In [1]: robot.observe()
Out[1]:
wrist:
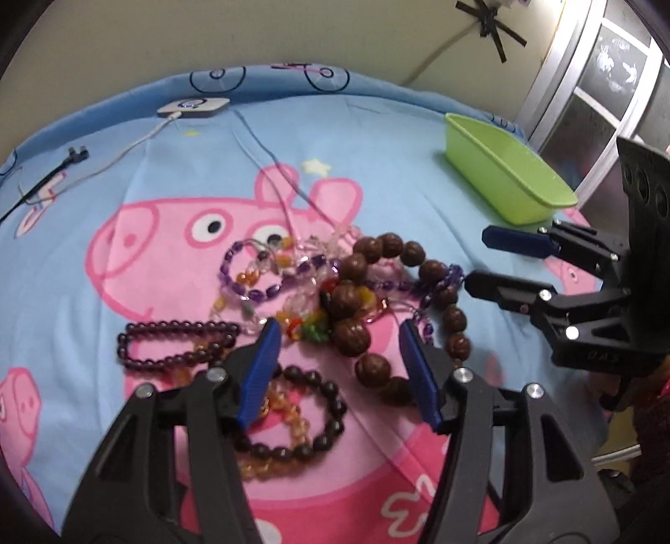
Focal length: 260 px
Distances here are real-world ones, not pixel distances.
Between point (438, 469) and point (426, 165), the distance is 28 cm.
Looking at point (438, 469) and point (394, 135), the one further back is point (394, 135).
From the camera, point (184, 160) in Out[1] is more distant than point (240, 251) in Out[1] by 4 cm.
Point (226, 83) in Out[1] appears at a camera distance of 26 cm.
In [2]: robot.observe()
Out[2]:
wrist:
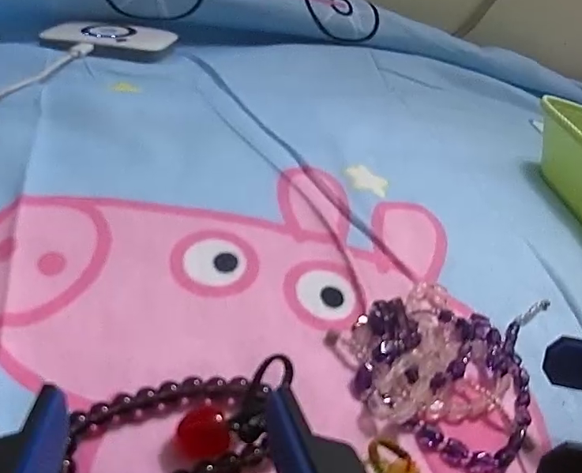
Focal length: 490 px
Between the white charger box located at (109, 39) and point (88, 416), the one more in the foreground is point (88, 416).
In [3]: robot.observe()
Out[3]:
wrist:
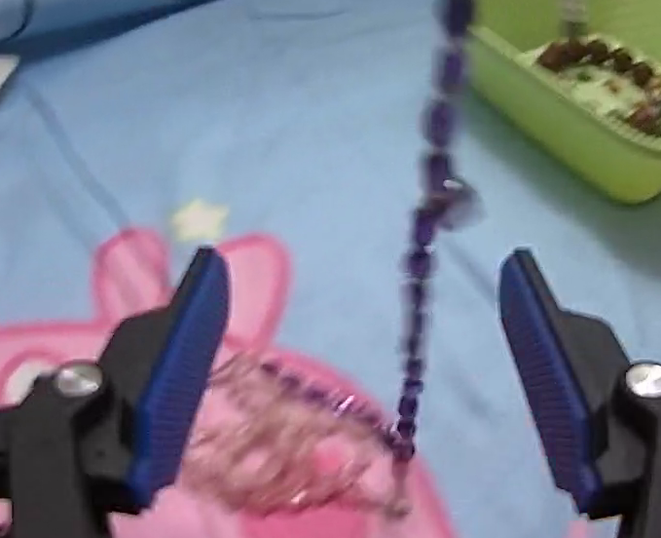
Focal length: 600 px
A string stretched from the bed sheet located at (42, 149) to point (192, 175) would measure 9 cm.
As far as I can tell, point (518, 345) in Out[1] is 15 cm from the camera.
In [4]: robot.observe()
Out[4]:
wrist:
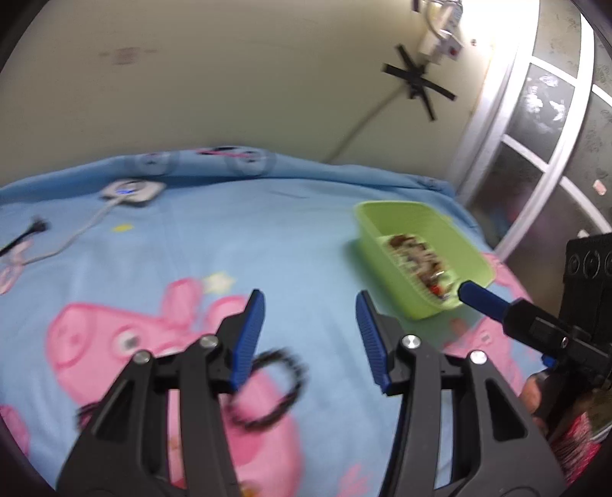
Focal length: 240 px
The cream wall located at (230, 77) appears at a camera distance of 26 cm.
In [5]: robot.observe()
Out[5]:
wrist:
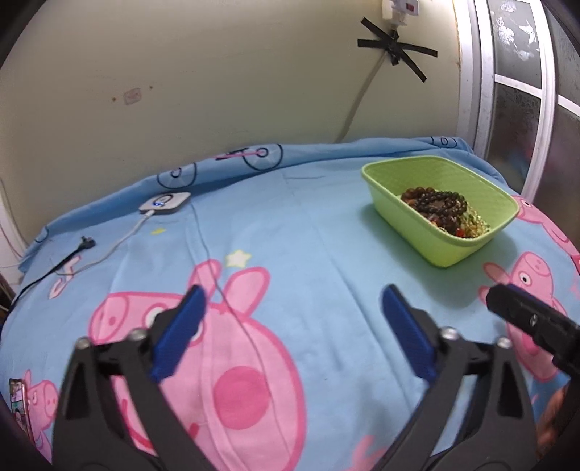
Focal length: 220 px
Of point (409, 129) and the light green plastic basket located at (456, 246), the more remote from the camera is point (409, 129).
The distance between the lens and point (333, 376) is 13 cm.
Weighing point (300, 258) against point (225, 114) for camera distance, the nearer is point (300, 258).
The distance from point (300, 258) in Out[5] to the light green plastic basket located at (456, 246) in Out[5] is 15 cm.
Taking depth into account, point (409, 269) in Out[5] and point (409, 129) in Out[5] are 39 cm apart.
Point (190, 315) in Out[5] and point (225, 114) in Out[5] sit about 35 cm from each other.
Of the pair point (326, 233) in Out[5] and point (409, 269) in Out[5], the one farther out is point (326, 233) in Out[5].
